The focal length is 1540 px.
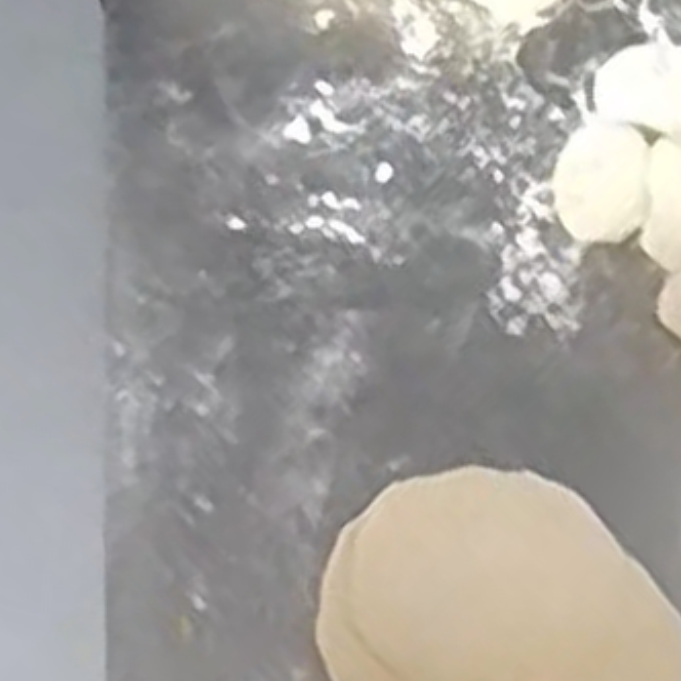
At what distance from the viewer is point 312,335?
0.738m

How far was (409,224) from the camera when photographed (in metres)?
0.785

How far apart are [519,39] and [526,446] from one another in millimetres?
251

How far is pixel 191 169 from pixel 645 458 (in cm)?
26.9

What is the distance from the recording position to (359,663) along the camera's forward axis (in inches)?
26.43

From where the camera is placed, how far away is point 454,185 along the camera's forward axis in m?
0.796

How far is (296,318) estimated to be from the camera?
743 mm

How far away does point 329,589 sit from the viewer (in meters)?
0.683

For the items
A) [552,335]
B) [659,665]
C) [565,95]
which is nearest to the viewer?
[659,665]

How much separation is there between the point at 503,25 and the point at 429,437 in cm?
26.1

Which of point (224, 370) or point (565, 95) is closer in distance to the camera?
point (224, 370)

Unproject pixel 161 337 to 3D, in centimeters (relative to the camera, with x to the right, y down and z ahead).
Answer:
(-8.5, -0.1, 73.0)

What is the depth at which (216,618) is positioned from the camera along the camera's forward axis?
67.7 centimetres

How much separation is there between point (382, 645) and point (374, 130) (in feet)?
0.911

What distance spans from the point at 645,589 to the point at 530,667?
64 mm

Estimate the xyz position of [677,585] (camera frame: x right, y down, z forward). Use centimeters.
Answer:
(15.4, 11.2, 69.2)

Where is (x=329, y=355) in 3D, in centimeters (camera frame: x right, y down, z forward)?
(-0.5, 0.7, 73.1)

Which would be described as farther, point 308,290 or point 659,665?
point 308,290

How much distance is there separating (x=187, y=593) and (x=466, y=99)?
308mm

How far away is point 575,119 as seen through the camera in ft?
2.642

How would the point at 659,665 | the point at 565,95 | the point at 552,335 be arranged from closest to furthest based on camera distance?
the point at 659,665
the point at 552,335
the point at 565,95

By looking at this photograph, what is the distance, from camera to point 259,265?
0.759 m
